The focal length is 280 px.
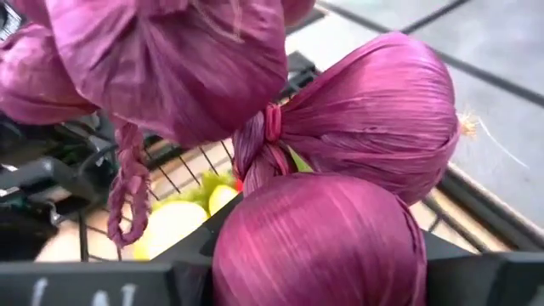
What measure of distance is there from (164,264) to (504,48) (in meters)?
2.258

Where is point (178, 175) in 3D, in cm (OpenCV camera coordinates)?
(-13.4, 3.3, 39.4)

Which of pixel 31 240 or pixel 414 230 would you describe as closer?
pixel 414 230

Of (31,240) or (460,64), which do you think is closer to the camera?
(31,240)

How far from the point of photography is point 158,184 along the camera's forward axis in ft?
1.286

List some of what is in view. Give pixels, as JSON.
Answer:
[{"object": "purple bulbs", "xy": [319, 247]}]

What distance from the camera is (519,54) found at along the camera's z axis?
62.61 inches

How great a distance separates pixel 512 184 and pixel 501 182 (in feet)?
0.121

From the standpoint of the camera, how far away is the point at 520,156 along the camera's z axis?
1193mm

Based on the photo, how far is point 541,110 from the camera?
4.315 ft

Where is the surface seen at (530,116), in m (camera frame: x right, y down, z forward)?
(1.251, -0.173, 1.309)

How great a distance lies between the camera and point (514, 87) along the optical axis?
1433 millimetres

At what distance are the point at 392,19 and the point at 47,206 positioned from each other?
244.6cm

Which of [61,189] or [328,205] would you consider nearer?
[328,205]

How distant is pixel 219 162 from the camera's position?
396 mm

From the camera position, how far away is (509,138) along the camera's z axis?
1.266 meters

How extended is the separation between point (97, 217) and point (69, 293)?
41.4 cm

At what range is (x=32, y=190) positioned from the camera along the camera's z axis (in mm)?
201
